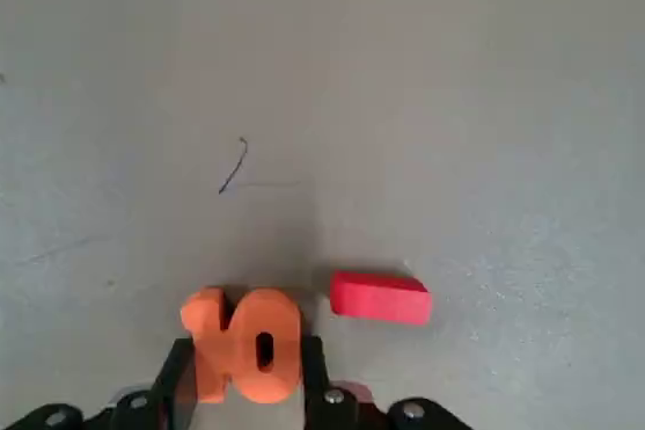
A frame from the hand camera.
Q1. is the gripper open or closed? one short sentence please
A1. it's partly open, with its black jaws on either side of the orange piece.

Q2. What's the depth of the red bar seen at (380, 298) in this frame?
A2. approx. 14.4 cm

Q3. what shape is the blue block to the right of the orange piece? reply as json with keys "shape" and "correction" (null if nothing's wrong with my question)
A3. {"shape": "rectangular bar", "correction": "the block is red, not blue"}

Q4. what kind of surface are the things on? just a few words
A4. a plain grey surface

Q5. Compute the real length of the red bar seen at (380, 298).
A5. approx. 3.2 cm

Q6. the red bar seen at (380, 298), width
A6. approx. 1.4 cm

